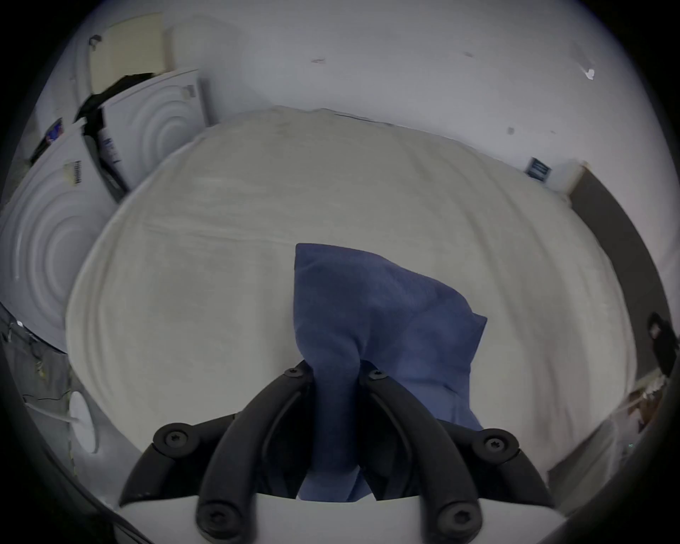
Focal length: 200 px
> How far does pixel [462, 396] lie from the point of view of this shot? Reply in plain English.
The camera sees pixel [462, 396] at a depth of 17.3 cm.
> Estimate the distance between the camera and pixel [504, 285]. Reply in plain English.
As far as I can tell, pixel [504, 285] is 26.5 cm from the camera.
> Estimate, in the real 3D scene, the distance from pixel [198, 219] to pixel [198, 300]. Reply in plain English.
A string stretched from pixel [198, 219] to pixel [198, 300] would measure 15.8 cm.
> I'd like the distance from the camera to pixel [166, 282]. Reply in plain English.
Relative to the camera, pixel [166, 282] sits at a depth of 22.1 cm.
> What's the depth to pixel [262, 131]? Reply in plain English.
From the lens, pixel [262, 131] is about 51.7 cm away.
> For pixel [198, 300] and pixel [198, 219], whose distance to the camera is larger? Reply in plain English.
Comparing pixel [198, 219] and pixel [198, 300], the more distant object is pixel [198, 219].
